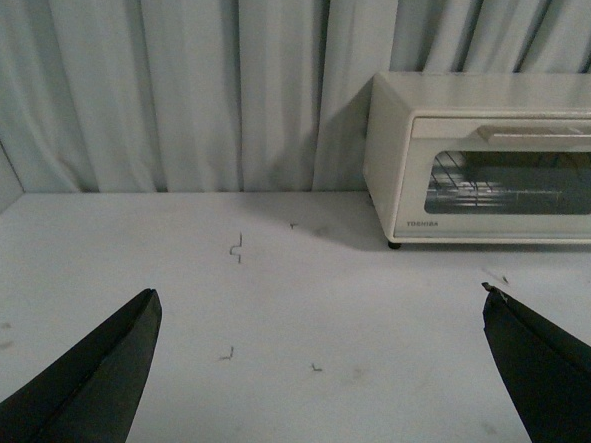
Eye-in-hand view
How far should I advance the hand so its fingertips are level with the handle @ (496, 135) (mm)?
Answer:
about 329 millimetres
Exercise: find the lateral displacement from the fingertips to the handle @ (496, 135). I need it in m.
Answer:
0.226 metres right
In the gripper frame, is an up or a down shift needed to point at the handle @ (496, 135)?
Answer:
down
